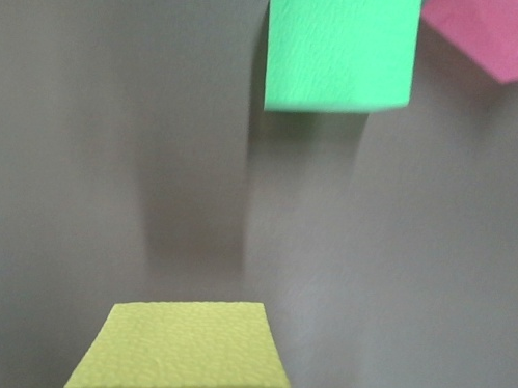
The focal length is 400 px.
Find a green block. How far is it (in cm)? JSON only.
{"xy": [342, 39], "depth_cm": 16.3}
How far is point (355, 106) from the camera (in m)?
0.182
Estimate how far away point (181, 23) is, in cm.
22.7
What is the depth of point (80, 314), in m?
0.278
